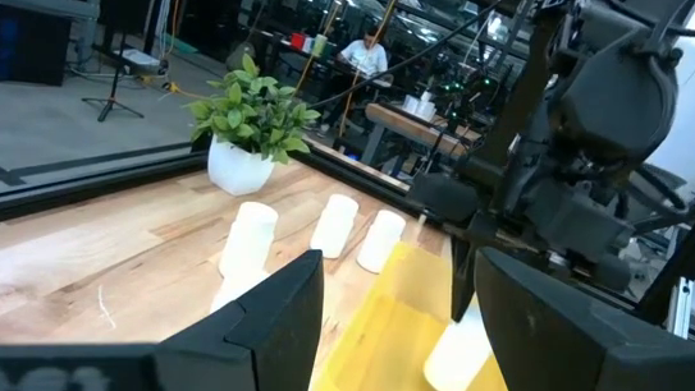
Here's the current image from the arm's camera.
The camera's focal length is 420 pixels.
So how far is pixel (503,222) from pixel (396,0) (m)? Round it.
They're about 3.56 m apart.
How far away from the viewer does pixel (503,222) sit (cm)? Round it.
The depth is 31 cm.
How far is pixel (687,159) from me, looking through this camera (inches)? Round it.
125 in, roughly.
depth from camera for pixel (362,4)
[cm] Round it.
Around 352 cm.
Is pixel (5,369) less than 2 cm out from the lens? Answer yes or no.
No.
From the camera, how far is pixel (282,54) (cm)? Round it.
Close to 387 cm.
